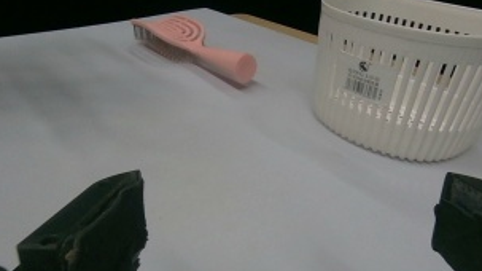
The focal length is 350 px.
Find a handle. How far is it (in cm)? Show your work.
Position in the image: (233, 62)
Opposite edges: (218, 74), (228, 51)
Apparent size = √((228 − 218)² + (74 − 51)²) = 25 px
Real size ≈ 2.8 cm
Distance = focal length × real size ÷ apparent size = 350 × 2.8 ÷ 25 = 39.2 cm
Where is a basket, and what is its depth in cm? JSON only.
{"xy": [419, 59], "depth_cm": 22.9}
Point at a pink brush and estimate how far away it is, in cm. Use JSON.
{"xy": [174, 34], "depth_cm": 44.2}
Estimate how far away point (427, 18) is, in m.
0.308
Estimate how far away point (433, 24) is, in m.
0.306
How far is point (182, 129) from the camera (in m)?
0.307
